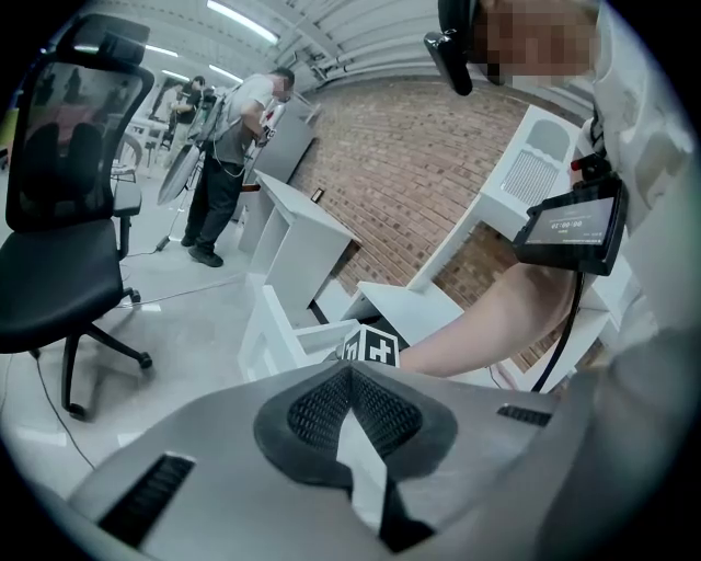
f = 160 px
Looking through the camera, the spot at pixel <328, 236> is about 100.5 centimeters away.
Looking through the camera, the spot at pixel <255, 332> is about 23.8 centimeters away.
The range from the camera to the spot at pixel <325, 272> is 121.8 centimeters.
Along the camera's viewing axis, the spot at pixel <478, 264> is 75.9 centimeters out.
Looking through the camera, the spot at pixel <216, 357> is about 65.6 centimeters away.
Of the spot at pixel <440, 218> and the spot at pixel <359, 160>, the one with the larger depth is the spot at pixel <359, 160>.
